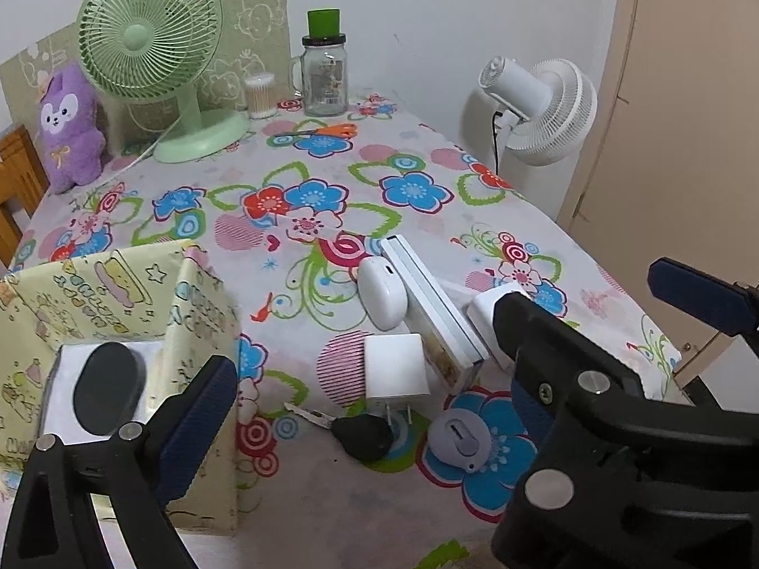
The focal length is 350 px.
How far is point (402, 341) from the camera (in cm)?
22.1
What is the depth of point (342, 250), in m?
0.31
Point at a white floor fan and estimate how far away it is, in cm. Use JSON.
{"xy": [542, 106], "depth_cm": 65.3}
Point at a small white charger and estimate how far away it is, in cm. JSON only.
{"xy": [396, 370], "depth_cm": 20.7}
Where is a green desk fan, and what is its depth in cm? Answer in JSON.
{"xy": [155, 50], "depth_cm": 29.9}
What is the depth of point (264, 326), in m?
0.26
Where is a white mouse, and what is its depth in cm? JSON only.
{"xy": [382, 291], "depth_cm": 23.1}
